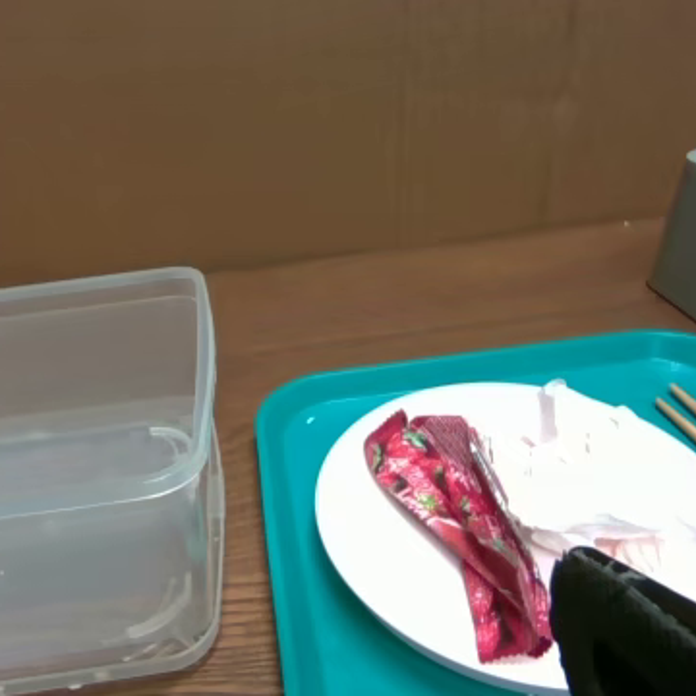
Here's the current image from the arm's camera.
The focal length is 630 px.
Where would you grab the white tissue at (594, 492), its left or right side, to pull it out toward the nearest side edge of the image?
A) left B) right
B

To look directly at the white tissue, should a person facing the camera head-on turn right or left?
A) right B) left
B

